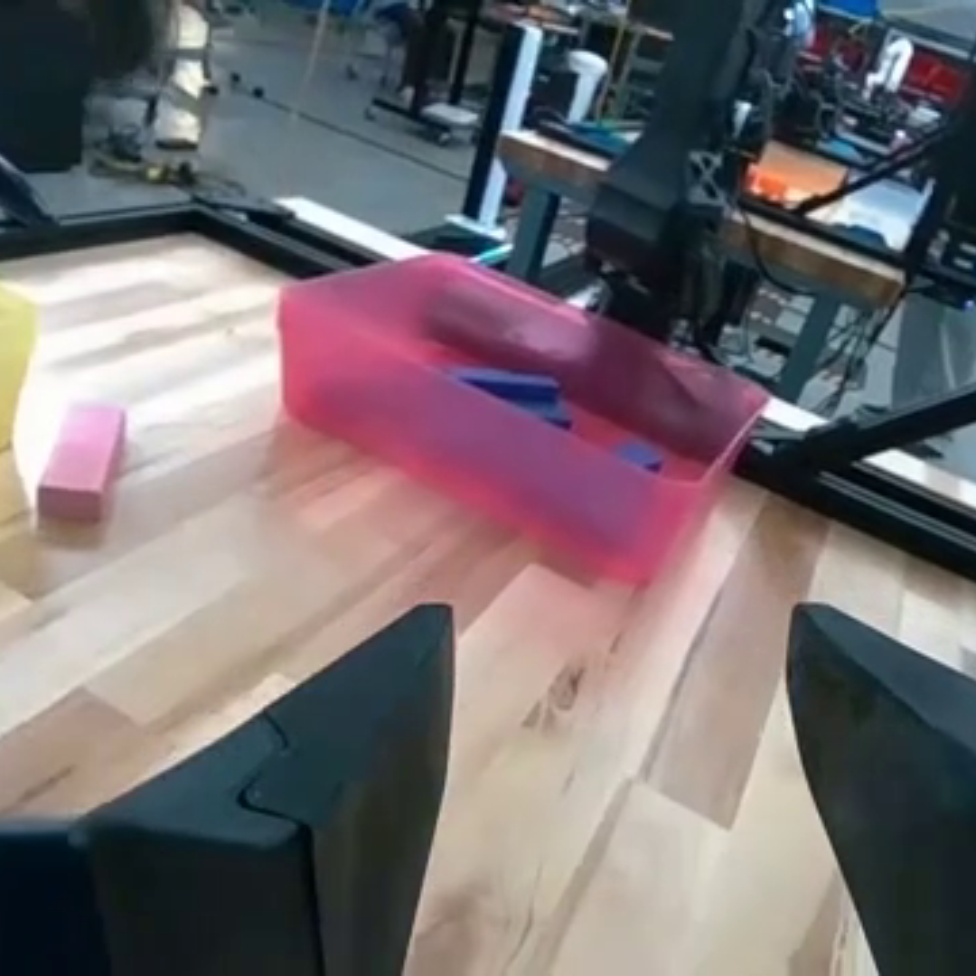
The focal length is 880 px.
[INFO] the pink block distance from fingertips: 340 mm
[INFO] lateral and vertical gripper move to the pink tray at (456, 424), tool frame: left 59 mm and down 63 mm
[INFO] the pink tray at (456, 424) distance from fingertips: 348 mm
